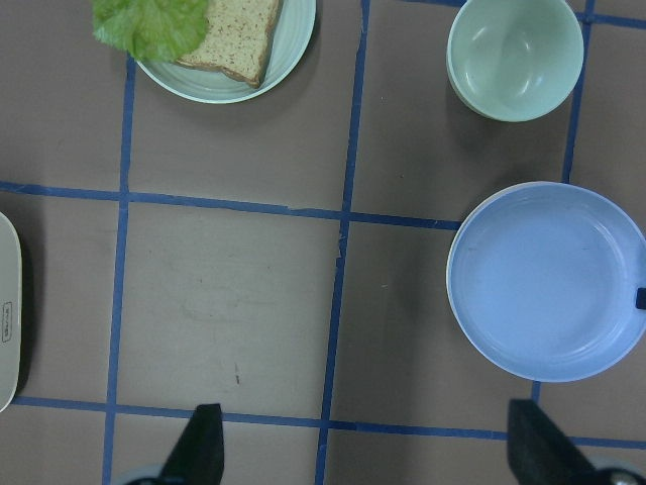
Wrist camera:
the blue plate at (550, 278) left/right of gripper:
right
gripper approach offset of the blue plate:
365 mm
